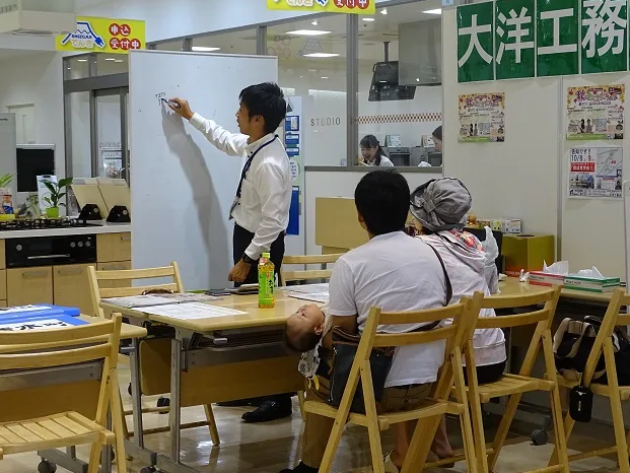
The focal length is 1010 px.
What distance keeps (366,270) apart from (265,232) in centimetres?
161

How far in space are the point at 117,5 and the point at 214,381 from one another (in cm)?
1032

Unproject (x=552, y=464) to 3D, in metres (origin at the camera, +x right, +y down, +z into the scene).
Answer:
(1.07, 1.03, 4.54)

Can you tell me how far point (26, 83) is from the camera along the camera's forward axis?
1592cm

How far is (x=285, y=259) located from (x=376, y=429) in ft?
6.38

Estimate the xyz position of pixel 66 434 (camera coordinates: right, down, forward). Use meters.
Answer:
(-0.83, 0.66, 3.41)

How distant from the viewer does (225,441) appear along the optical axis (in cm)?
526

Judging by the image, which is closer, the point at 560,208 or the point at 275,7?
the point at 560,208

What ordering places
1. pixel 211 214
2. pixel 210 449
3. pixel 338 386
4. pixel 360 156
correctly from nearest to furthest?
1. pixel 338 386
2. pixel 210 449
3. pixel 211 214
4. pixel 360 156

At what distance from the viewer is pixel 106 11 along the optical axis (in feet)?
46.8

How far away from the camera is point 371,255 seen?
384cm

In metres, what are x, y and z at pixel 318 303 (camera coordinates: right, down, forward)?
(0.01, 0.30, 4.48)

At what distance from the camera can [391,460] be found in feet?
15.1

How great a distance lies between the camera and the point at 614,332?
14.2 feet

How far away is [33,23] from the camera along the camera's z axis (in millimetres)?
6808

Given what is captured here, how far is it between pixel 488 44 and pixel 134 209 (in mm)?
2299

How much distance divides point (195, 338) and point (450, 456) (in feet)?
4.25

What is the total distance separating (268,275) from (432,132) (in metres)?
4.51

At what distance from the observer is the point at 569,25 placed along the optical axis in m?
5.49

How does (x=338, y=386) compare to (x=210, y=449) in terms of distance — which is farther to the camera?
(x=210, y=449)

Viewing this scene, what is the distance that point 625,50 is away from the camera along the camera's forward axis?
5.21m

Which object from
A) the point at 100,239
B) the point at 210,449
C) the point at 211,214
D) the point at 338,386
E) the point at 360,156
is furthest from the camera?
the point at 360,156

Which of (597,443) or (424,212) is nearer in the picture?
(424,212)
